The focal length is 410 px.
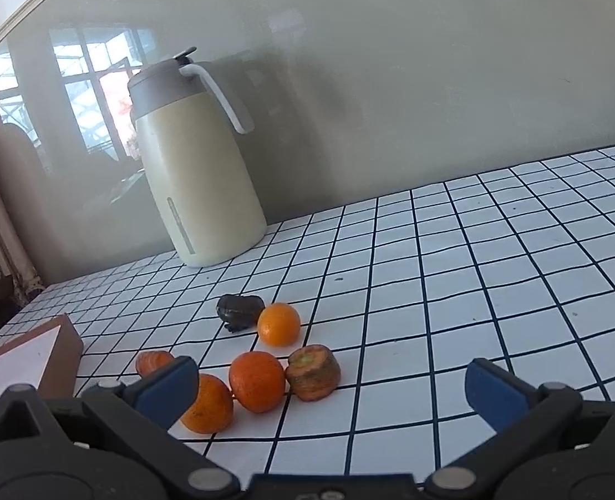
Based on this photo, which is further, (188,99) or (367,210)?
(367,210)

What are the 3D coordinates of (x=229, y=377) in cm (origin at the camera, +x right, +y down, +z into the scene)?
(-5.0, 8.0, 25.1)

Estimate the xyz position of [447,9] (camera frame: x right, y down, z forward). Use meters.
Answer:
(0.183, -0.328, 0.469)

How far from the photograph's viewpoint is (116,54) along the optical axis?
1.918ft

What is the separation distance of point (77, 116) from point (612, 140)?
89.1 cm

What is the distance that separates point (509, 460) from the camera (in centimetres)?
5.6

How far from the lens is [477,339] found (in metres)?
0.25

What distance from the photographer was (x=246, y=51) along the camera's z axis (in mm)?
550

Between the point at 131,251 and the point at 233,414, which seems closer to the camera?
the point at 233,414

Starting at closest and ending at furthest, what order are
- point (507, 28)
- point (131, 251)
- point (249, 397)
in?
1. point (249, 397)
2. point (507, 28)
3. point (131, 251)

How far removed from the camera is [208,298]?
0.45m

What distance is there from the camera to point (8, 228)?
74.9 cm

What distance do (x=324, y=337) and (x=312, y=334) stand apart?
0.037 ft

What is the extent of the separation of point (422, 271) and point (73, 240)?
0.71m

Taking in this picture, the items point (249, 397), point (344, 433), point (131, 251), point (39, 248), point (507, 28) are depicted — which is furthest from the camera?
point (39, 248)

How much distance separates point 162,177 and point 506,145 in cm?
47.0

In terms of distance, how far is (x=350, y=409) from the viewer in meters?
0.23

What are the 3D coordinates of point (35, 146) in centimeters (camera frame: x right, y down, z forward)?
(-55.6, -21.2, 69.0)

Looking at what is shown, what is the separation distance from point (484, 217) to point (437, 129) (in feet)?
0.63

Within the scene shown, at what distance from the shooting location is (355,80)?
0.54 metres

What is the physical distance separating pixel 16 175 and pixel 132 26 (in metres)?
0.43

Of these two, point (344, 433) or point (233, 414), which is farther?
point (233, 414)

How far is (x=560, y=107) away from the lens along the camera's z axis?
483 mm
